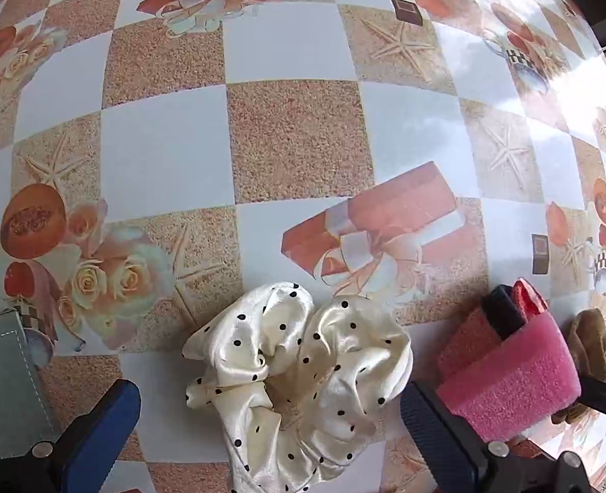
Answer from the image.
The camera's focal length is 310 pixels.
depth of the spot at pixel (129, 317)
Use inches. Reply in plain English.
5.0 inches.

Find the distance between the spot at pixel (132, 200) and the camera. Use inches. Reply in plain English.
Close to 5.1 inches.

Is distance camera to the spot at pixel (353, 57) smaller than 10 inches? Answer yes or no.
Yes

